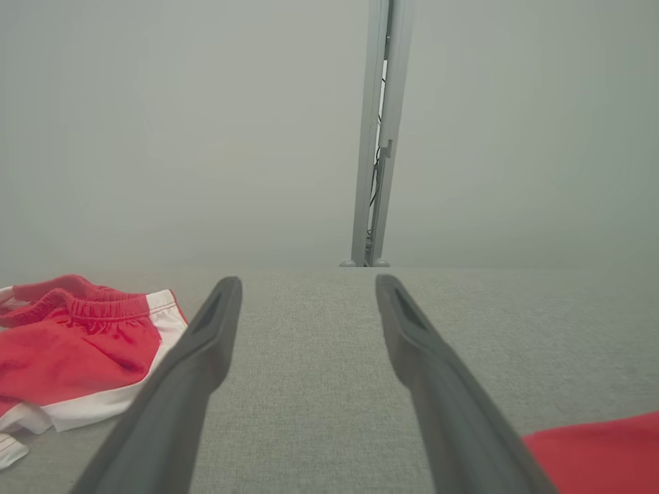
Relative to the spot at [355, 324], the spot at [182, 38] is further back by twenty-four centimetres.
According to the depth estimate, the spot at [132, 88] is fifty-nine centimetres from the camera.
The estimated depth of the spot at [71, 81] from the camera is fifty-eight centimetres.
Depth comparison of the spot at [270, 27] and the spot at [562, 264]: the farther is the spot at [562, 264].
